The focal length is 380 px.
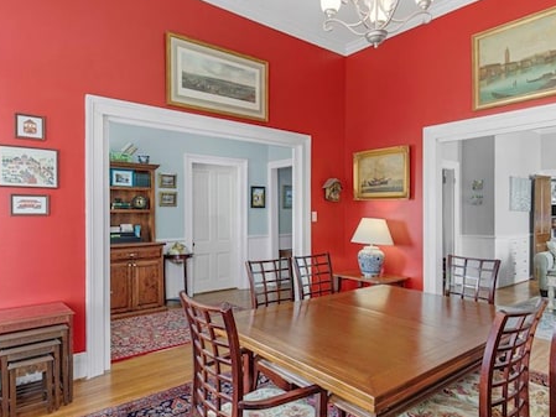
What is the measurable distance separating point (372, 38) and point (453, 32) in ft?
6.95

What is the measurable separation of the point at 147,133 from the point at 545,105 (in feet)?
15.3

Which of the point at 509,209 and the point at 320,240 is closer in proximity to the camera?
the point at 320,240

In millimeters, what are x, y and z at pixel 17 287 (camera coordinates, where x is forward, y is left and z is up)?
(2644, 1828, -561)

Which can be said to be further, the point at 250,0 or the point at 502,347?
the point at 250,0

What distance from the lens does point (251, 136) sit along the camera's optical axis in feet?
13.0

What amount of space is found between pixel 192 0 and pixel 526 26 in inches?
115

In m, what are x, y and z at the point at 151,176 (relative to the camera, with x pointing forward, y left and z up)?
(5.26, 1.75, 0.44)

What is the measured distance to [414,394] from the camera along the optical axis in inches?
51.6

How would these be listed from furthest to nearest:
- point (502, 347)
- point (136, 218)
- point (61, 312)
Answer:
point (136, 218) > point (61, 312) > point (502, 347)

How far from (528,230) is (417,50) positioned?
4860 millimetres

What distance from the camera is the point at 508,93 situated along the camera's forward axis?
3.38 meters

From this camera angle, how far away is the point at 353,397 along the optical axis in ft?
3.89

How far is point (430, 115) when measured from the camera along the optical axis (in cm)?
396

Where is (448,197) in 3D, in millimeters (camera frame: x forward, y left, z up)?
(6461, -2914, 181)

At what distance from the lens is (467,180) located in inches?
261

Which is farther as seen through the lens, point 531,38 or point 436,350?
point 531,38

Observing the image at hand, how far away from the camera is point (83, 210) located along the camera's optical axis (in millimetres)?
2920

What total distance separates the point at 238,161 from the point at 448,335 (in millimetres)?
5074

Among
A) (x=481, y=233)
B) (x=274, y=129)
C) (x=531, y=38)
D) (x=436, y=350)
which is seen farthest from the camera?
(x=481, y=233)

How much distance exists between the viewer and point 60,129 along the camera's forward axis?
284cm

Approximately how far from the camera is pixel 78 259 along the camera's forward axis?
289 cm

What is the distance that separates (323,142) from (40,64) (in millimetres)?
2934
